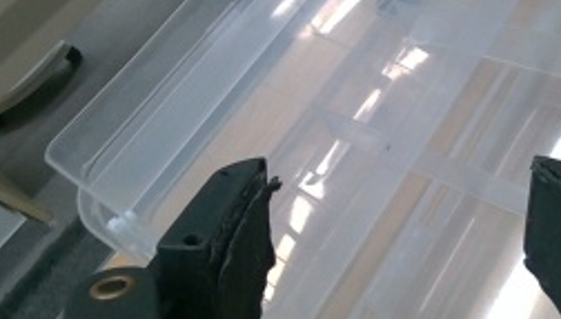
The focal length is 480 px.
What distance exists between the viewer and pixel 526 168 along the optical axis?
338mm

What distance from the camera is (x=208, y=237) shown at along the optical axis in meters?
0.075

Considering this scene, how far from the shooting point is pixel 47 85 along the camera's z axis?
182.2 cm

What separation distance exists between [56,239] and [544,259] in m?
1.480

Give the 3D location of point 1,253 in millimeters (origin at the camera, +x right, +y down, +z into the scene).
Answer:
(-723, 246, 1376)

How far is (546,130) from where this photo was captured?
1.138 ft

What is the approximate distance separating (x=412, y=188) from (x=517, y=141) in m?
0.089

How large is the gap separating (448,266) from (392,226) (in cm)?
5.3

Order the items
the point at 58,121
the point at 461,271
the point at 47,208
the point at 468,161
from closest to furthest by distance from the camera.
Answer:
the point at 461,271 < the point at 468,161 < the point at 47,208 < the point at 58,121

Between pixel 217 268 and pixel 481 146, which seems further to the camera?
pixel 481 146

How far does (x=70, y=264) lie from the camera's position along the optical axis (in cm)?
134.1

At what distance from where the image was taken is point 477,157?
36.0cm

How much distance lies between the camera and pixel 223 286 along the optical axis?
76 mm

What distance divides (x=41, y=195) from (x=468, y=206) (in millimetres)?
1446

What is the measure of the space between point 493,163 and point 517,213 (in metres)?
0.045

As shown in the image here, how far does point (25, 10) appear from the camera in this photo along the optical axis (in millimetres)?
1233

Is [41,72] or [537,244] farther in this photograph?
[41,72]

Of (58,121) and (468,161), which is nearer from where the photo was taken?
(468,161)

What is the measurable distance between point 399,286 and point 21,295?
4.225ft

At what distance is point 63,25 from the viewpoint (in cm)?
130.1

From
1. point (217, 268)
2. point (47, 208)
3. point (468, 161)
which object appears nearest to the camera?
point (217, 268)

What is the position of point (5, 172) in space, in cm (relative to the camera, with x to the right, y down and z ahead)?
(-85.1, 4.2, 164.6)

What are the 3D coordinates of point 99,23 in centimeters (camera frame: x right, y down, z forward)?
(-66.5, -50.7, 191.6)
